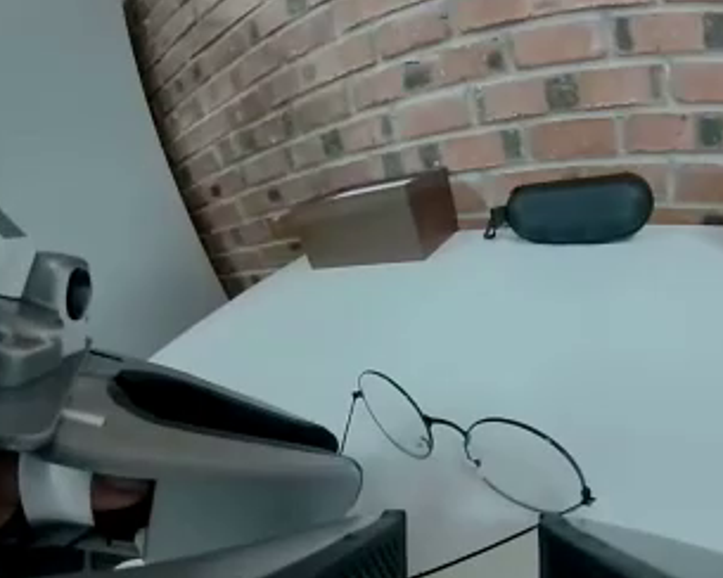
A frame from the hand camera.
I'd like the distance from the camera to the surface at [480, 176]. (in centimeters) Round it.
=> I'd say 47 centimeters.
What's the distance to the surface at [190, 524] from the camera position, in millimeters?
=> I'd say 80 millimeters.
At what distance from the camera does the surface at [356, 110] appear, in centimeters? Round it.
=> Approximately 54 centimeters.
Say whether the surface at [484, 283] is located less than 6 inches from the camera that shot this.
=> no
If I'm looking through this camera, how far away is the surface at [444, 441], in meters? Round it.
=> The camera is 0.18 meters from the surface at [444, 441].
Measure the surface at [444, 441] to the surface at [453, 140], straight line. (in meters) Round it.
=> Roughly 0.42 meters.
